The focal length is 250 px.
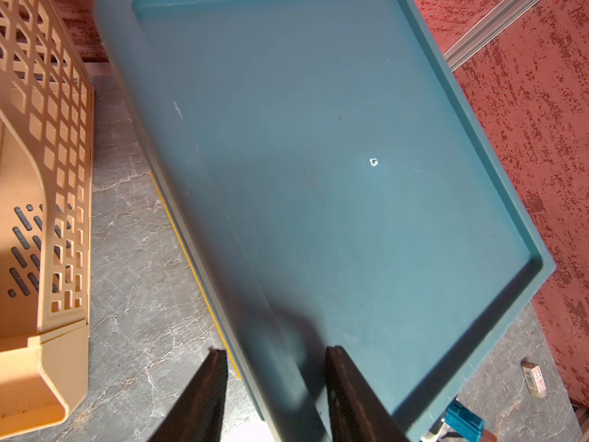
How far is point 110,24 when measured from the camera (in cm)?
8.8

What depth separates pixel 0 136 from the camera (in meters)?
0.235

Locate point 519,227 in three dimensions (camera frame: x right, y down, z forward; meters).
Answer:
(0.138, 0.003, 0.164)

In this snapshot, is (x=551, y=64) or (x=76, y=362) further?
(x=551, y=64)

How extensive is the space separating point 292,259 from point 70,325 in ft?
0.727

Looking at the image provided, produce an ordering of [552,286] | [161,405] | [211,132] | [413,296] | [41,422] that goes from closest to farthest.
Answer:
1. [211,132]
2. [413,296]
3. [41,422]
4. [161,405]
5. [552,286]

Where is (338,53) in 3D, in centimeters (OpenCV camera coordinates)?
(2.4, -8.7, 13.9)

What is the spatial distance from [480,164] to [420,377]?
0.126 m

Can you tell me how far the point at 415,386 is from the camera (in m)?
0.112

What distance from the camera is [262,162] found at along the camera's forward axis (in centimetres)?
10.6

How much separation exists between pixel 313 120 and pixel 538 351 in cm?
64.0

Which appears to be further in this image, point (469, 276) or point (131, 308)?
point (131, 308)

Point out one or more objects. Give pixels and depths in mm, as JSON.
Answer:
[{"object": "small barcoded block", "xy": [534, 377], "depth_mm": 457}]

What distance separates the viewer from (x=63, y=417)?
185 mm

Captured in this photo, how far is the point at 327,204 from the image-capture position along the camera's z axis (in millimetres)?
115

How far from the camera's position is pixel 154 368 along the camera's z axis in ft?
0.830

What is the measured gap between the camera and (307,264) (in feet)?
0.342

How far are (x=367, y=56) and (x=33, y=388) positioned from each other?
365 millimetres
